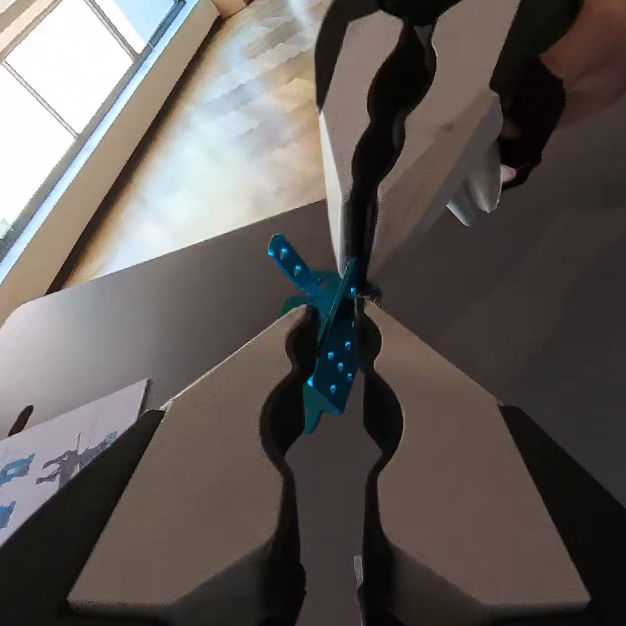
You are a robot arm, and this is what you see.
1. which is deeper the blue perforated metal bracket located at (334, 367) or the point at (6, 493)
point at (6, 493)
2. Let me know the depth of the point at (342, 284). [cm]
15.3
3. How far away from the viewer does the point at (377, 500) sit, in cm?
7.5
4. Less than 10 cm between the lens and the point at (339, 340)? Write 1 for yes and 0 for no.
0
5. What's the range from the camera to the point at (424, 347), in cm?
11.1
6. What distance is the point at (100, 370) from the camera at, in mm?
443
